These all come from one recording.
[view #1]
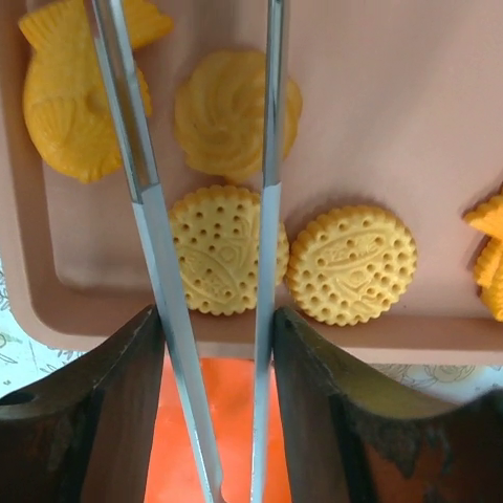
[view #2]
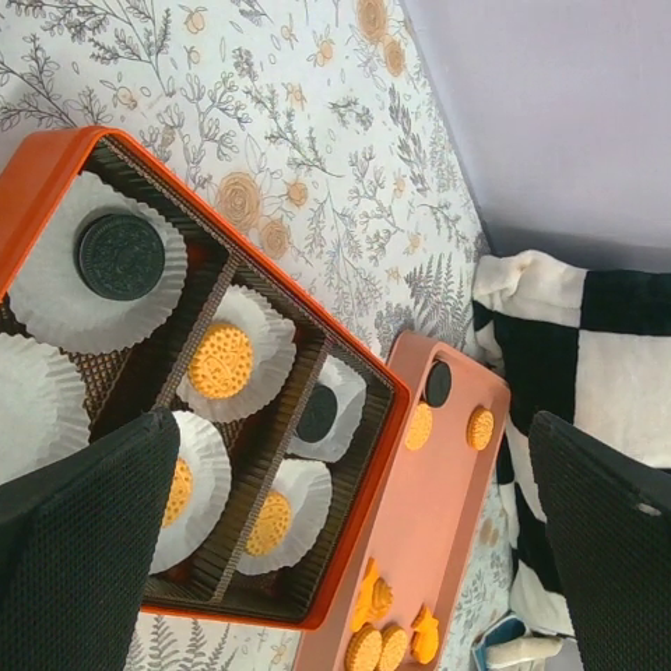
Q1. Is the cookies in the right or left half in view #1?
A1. right

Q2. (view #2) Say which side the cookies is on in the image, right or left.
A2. left

